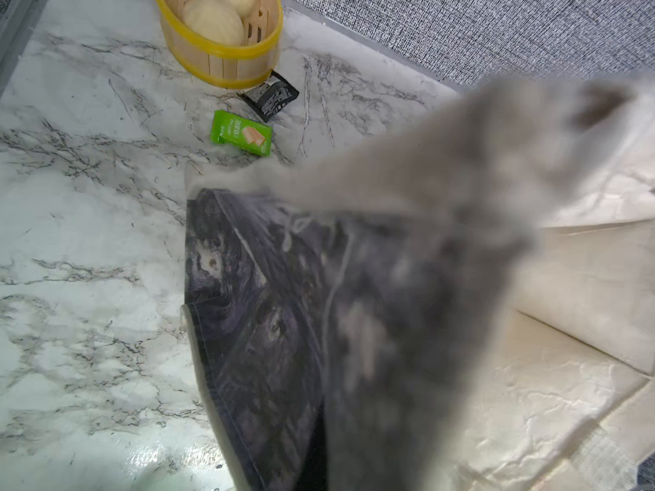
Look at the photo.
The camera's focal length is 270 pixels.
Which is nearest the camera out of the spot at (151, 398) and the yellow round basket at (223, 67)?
spot at (151, 398)
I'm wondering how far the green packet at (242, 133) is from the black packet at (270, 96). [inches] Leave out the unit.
2.8
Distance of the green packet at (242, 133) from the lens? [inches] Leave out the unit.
15.2
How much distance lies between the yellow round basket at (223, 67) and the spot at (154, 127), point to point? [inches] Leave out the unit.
4.7
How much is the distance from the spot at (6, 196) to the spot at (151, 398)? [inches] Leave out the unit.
10.1
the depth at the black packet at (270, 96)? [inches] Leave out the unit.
16.0
